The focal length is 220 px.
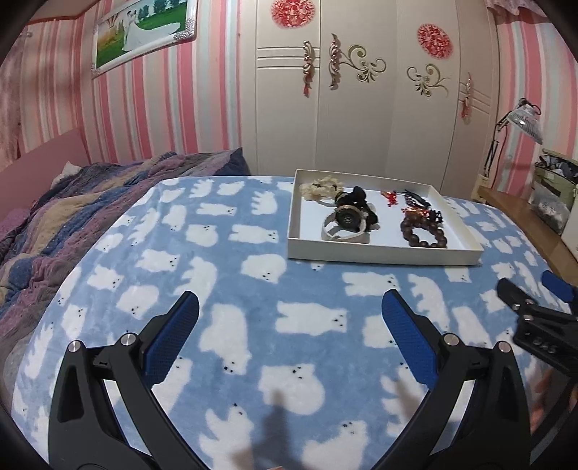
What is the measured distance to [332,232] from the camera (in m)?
0.35

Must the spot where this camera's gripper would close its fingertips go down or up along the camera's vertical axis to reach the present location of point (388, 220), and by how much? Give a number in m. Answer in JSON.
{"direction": "up", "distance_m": 0.053}

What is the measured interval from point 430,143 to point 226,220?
1.21 meters

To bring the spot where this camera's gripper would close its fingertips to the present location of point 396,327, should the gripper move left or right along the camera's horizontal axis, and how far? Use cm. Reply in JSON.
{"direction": "right", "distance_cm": 5.2}

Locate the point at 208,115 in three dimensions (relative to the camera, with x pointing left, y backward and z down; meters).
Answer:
(0.653, -1.576, -0.941)

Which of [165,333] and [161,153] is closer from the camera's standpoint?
[165,333]

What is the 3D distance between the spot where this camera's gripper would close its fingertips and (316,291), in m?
0.13

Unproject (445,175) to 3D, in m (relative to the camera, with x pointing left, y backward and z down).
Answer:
(-0.960, -1.085, -0.339)

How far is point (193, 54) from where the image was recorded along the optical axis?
49.53 inches

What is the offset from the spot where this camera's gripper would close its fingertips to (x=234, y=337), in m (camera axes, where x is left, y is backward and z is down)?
(0.054, -0.071, 0.072)

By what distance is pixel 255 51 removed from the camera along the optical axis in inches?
33.04

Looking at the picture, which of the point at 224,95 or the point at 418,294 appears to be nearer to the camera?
the point at 418,294

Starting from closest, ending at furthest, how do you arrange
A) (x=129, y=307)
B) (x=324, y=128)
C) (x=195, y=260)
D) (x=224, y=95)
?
(x=129, y=307) → (x=195, y=260) → (x=324, y=128) → (x=224, y=95)

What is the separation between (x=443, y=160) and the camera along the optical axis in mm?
1040

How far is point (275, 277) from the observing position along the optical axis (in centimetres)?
27.2

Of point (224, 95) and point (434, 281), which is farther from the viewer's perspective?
point (224, 95)

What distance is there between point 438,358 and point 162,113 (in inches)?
86.09

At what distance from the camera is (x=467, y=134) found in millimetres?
915

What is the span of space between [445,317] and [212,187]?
1.601 ft

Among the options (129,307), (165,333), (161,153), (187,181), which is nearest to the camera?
(165,333)

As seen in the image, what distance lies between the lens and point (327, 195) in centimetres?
41.8

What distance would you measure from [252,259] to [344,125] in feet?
3.26

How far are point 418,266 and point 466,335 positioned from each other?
0.13 m

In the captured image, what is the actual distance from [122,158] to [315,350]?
2.54 metres

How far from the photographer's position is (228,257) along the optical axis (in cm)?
29.4

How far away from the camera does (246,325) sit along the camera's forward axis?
214 millimetres

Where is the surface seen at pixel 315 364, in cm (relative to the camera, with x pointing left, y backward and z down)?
(-2.5, -18.1, 12.5)
